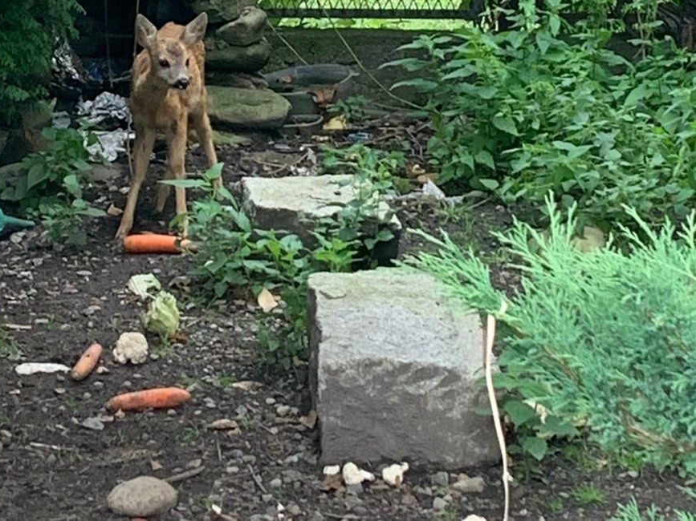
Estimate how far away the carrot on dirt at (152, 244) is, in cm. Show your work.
Edge pixels: (122, 243), (180, 243)
Actual size ≈ 27.4 cm
Apparent size = 180 - 122 = 58 px
Focal length ≈ 1340 px
Depth = focal length * actual size / apparent size = 1340 * 27.4 / 58 = 633.0 cm
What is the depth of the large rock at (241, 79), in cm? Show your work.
Edge pixels: (206, 78), (266, 81)
Actual size ≈ 37.6 cm
Apparent size = sqrt((266 - 206)^2 + (81 - 78)^2) = 60 px
Depth = focal length * actual size / apparent size = 1340 * 37.6 / 60 = 839.7 cm
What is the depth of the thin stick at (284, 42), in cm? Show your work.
Edge pixels: (266, 21), (307, 65)
Actual size ≈ 40.7 cm
Apparent size = sqrt((307 - 266)^2 + (65 - 21)^2) = 60 px
Depth = focal length * actual size / apparent size = 1340 * 40.7 / 60 = 909.0 cm
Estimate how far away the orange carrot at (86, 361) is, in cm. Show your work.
Edge pixels: (100, 344), (74, 380)
Actual size ≈ 16.4 cm
Apparent size = sqrt((100 - 74)^2 + (380 - 344)^2) = 44 px
Depth = focal length * actual size / apparent size = 1340 * 16.4 / 44 = 499.5 cm
